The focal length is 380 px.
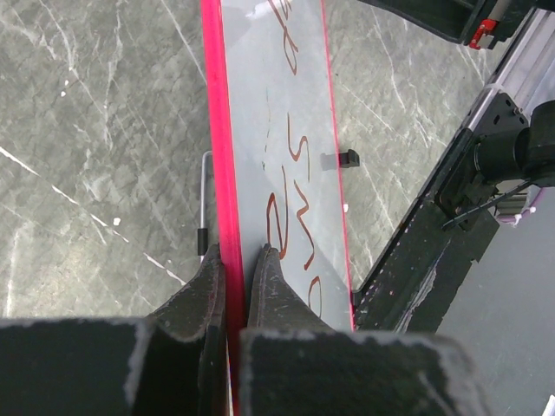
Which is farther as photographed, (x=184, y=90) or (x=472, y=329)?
(x=472, y=329)

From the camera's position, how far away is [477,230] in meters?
0.51

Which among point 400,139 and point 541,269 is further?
point 541,269

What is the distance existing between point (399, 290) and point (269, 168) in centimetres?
35.0

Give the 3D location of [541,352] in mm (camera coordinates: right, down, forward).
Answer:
(386, 211, 555)

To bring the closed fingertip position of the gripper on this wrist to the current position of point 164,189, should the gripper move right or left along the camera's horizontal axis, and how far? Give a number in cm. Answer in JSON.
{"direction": "left", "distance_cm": 9.6}

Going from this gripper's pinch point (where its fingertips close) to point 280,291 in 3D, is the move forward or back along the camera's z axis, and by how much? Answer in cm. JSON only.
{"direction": "back", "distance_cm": 5.4}

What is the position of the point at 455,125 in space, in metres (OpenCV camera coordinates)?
(0.236, -0.110, 0.504)

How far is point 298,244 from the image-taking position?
0.665 feet

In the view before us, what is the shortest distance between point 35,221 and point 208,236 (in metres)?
0.15

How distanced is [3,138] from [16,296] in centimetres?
13.3

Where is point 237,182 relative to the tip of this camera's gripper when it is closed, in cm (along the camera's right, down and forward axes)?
(-0.2, -2.7, -2.7)

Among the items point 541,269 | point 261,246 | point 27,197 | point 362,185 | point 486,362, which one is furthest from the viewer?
point 541,269

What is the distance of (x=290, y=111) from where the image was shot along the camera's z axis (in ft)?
0.69

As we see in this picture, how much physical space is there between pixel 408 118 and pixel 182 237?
0.31 m

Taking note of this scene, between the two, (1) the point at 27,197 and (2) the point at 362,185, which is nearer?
(1) the point at 27,197

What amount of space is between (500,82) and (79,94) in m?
0.54

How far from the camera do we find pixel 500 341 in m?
0.52

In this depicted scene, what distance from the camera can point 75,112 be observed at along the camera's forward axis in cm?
32.3

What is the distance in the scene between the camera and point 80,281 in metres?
0.32

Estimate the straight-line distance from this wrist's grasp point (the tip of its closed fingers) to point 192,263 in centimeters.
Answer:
22.6

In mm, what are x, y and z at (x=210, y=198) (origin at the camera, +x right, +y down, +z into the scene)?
(-67, -9, 369)

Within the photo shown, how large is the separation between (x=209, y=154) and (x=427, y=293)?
0.32m

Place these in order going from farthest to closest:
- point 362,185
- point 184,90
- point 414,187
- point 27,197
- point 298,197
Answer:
point 414,187 > point 362,185 > point 184,90 > point 27,197 > point 298,197

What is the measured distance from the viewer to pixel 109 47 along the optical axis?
33.6 cm

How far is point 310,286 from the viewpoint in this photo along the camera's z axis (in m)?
0.22

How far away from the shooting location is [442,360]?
35mm
